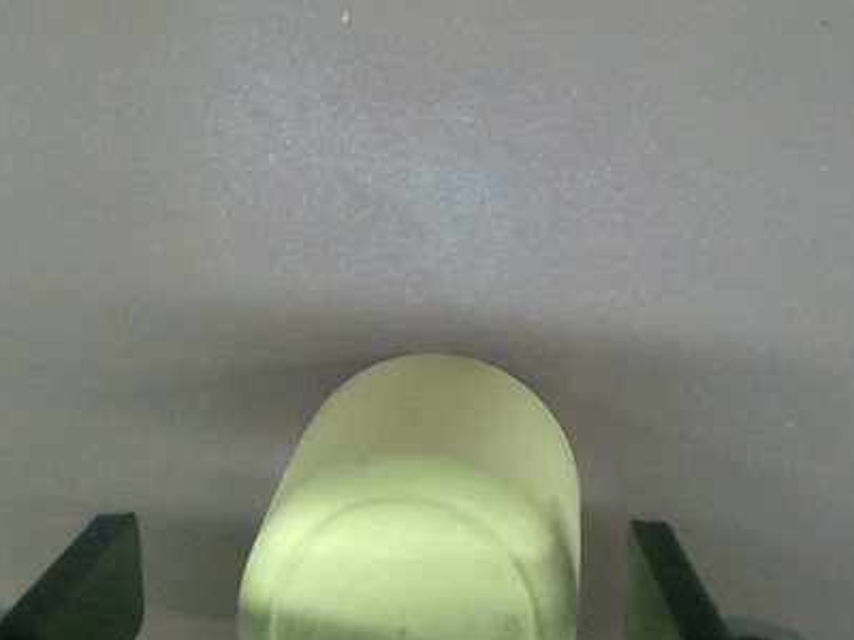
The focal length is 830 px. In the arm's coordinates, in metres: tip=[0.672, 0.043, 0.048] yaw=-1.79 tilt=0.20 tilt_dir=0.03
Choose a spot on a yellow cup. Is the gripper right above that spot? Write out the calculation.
Yellow cup: pixel (408, 585)
Going straight down, the gripper lands at: (390, 542)
Gap right in the picture: about 0.006 m
Gap up in the picture: about 0.002 m
Picture right, in the arm's axes = (cos(yaw), sin(yaw)) = (cos(-1.79), sin(-1.79)) = (-0.217, -0.976)
Picture up, in the arm's axes = (-sin(yaw), cos(yaw)) = (0.976, -0.217)
Move = gap right * picture right + gap up * picture up = 0.006 * (-0.217, -0.976) + 0.002 * (0.976, -0.217) = (0.001, -0.006) m
Target = tip + move = (0.672, 0.043) + (0.001, -0.006) = (0.673, 0.037) m
Distance to move = sqrt(0.001^2 + (-0.006)^2) = 0.006 m
Lined up (within 0.02 m)? 0.006 < 0.02, so yes
